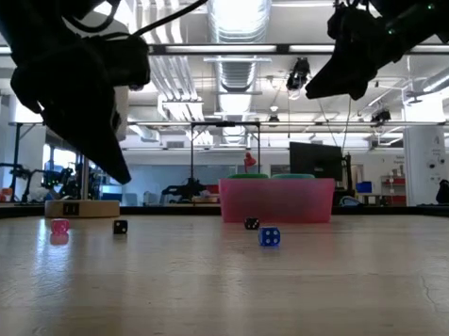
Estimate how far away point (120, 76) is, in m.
0.31
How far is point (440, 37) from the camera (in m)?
0.45
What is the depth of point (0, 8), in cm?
27.0
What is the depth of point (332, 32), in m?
0.49
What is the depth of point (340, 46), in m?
0.43
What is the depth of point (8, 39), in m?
0.28
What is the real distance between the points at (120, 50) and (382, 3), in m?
0.39
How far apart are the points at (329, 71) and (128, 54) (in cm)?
29.1
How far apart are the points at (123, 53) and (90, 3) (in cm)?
5.1
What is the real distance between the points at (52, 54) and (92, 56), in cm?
2.6
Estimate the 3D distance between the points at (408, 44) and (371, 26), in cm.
10.4
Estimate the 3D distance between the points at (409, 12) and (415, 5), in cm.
1.4
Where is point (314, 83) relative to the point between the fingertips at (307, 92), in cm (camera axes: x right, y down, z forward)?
0.6, -0.9, -2.2
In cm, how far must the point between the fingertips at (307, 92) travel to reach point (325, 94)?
3.2
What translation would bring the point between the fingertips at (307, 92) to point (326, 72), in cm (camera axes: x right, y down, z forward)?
2.1, -2.1, -3.1
